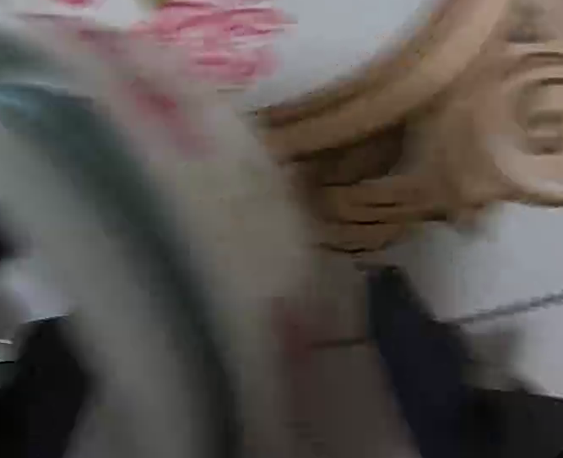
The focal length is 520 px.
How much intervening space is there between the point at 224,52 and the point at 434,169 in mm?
64

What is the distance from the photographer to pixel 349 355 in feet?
0.499

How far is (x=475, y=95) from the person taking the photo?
116 mm

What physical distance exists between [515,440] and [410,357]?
29 mm

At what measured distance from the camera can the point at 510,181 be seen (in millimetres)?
120

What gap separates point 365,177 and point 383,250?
0.021 meters

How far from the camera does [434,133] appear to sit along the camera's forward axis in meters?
0.123

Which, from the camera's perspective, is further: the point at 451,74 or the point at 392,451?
the point at 392,451

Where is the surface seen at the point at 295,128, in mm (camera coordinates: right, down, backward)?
(4, -26, -134)

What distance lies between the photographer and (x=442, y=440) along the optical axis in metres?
0.082

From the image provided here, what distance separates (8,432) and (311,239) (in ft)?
0.308

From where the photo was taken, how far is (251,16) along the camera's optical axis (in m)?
0.128

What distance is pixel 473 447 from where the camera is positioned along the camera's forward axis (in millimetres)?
75

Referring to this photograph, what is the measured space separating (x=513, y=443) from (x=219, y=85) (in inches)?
4.44

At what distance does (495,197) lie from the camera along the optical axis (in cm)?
12.2

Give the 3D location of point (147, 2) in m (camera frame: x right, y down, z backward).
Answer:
(-0.039, -0.065, -0.137)

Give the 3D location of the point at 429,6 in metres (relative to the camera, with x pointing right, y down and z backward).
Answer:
(0.036, -0.052, -0.112)

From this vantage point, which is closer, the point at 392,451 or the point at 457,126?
the point at 457,126

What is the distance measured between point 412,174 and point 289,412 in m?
0.090

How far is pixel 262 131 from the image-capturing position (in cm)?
13.8
